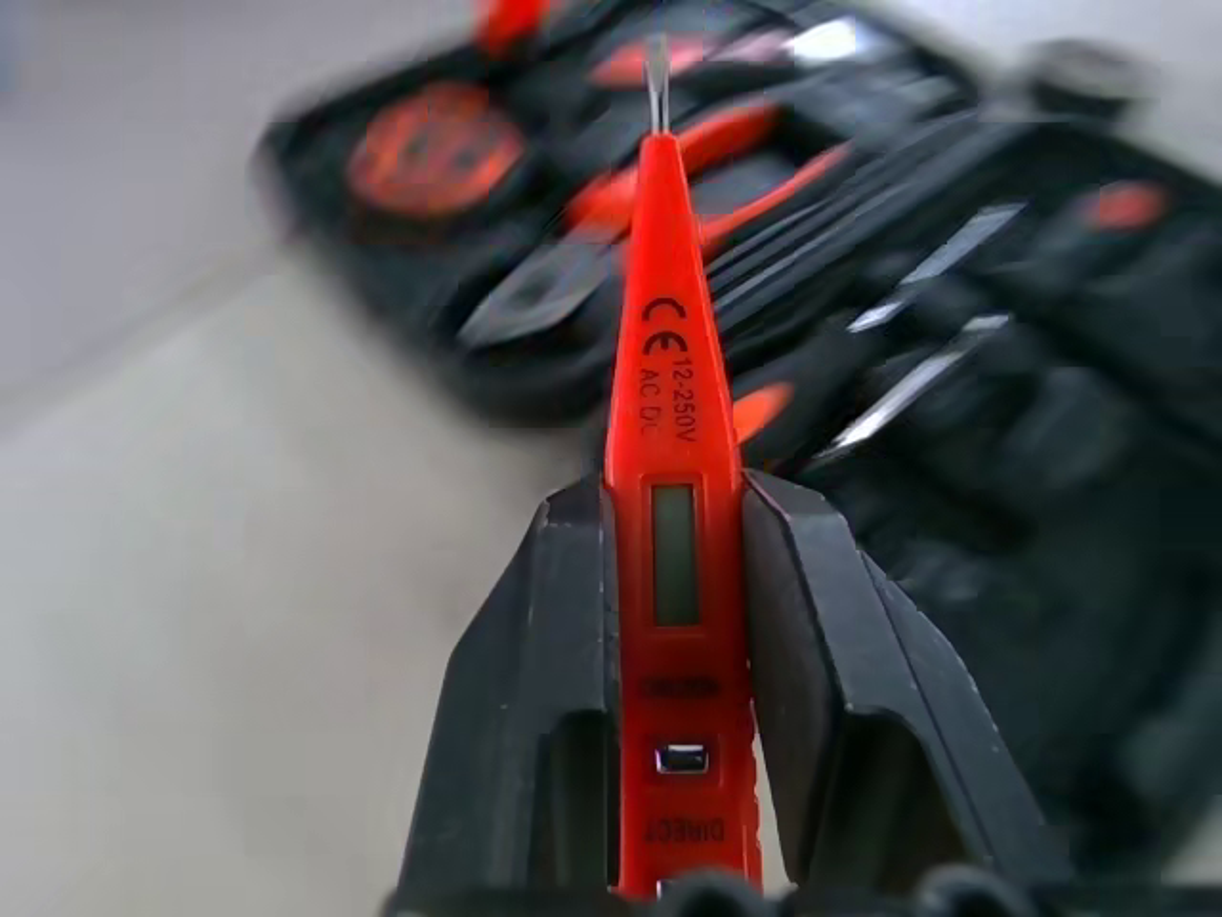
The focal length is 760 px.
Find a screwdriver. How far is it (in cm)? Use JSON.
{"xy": [673, 472], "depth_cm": 8.9}
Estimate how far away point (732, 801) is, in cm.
8.4
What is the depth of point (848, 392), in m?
0.185
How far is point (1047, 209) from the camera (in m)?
0.232
